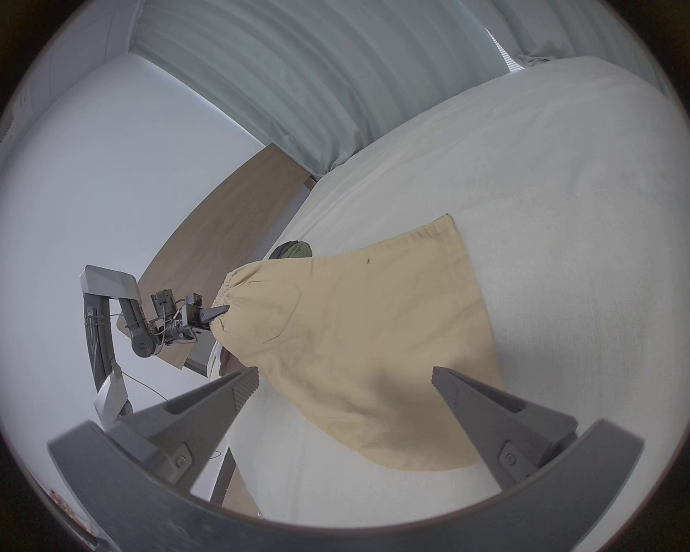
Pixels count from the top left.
1. What is the distance between the camera and the surface at column 486, row 186?
A. 16 inches
B. 4 inches
C. 8 inches
C
2. How far away from the viewer does the surface at column 376, row 284 sit?
A. 5 inches
B. 10 inches
C. 7 inches
B
3. How far is it from the surface at column 393, row 250 over to the surface at column 367, row 251?
A. 1 inch
B. 2 inches
B
4. Is the distance from the camera to the surface at column 330, row 341 smaller than the distance from the camera to the surface at column 367, row 251?
A. No
B. Yes
B
5. Can you tell if the surface at column 442, row 383 is closer to the camera than the surface at column 381, row 254?
A. Yes
B. No
A
6. What's the as-the-crow-flies distance from the surface at column 330, row 341 to the surface at column 486, row 186?
A. 23 inches
B. 84 inches
C. 12 inches
D. 44 inches
C
